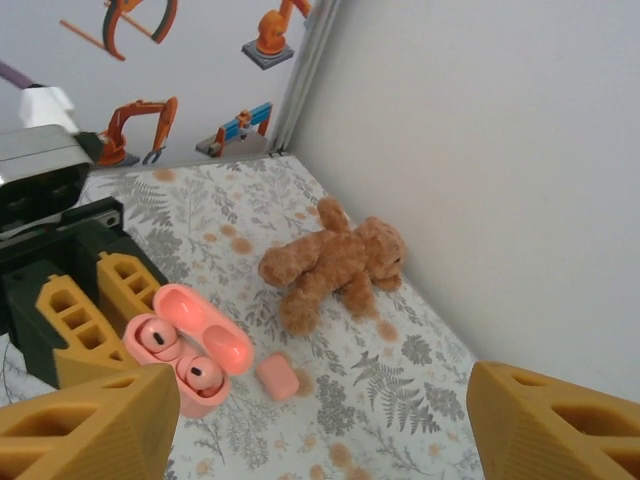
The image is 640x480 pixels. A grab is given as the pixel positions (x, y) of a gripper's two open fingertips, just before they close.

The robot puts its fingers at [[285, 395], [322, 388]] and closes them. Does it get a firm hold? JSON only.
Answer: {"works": false, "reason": "finger_hits_object"}

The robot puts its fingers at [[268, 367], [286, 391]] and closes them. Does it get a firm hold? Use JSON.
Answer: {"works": false, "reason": "too_narrow"}

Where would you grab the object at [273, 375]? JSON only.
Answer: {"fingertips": [[252, 393], [297, 366]]}

